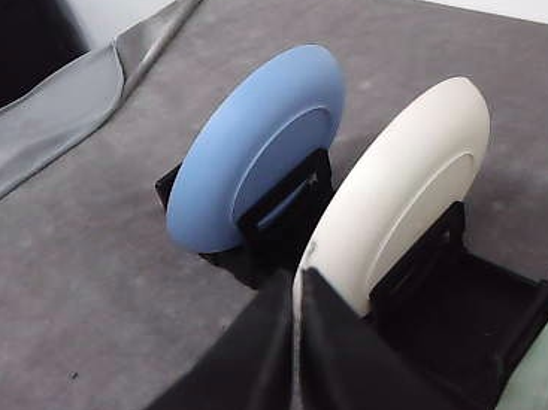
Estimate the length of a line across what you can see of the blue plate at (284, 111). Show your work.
Physical size ≈ 18.6 cm
Edges: (172, 238), (333, 60)
Size in pixels = √((333 - 172)² + (238 - 60)²) = 240 px
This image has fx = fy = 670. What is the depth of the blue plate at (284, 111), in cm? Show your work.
Depth = focal length × physical size / size in pixels = 670 × 18.6 / 240 = 51.9 cm
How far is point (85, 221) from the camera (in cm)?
69.8
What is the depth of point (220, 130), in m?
0.463
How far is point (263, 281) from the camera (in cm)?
55.6
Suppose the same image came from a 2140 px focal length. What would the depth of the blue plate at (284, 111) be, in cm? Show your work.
Depth = focal length × physical size / size in pixels = 2140 × 18.6 / 240 = 165.8 cm
